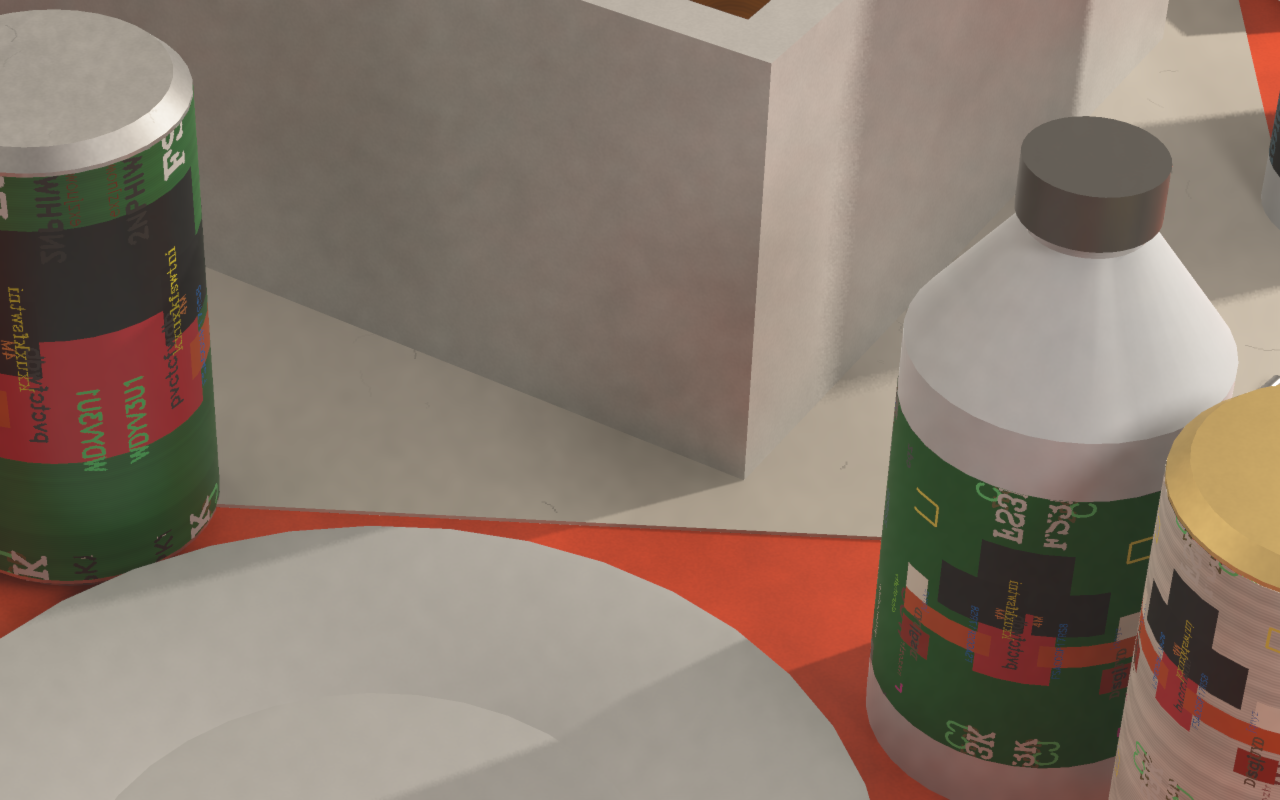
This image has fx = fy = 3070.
Input: What distance is there between the point at column 139, row 655 and the bottle at column 1036, row 473? In cm, please. Tell me briefly.
Output: Straight line: 21.0 centimetres.
Input: Let me check the distance from the point at column 910, row 596 to the point at column 867, row 541. In cm, please. Tell me briefly.
Output: Just about 9.1 centimetres.
Input: Which is closer to the camera if you compare the point at column 137, row 8 and the point at column 910, row 596? Tell me briefly.
Output: Looks like the point at column 910, row 596.
